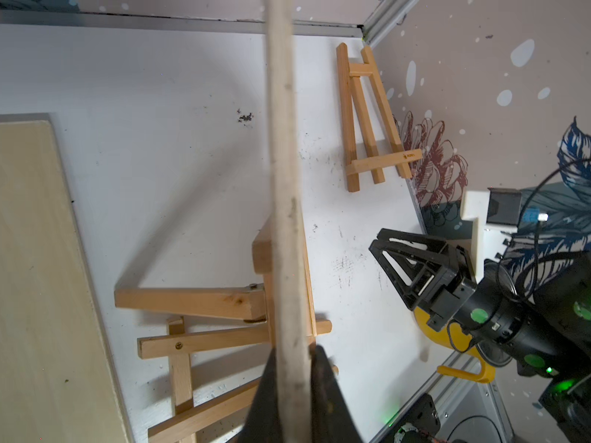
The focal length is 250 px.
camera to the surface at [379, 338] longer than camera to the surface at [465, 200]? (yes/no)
Yes.
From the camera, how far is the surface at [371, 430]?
44.8 cm.
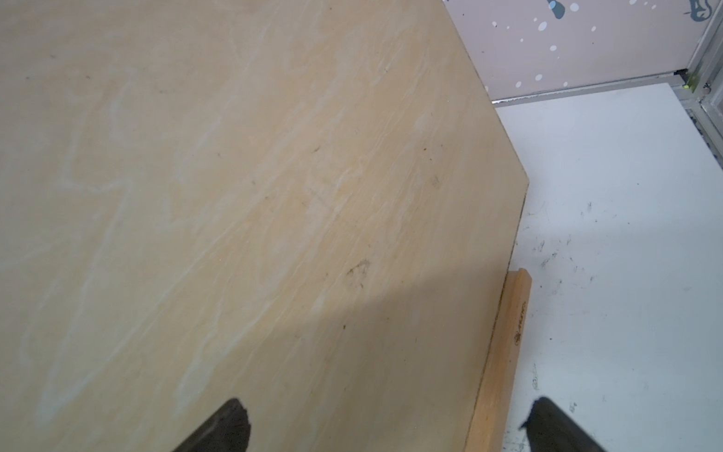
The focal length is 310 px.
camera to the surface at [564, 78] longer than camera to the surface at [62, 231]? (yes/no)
Yes.
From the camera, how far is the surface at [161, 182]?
11.1 cm.
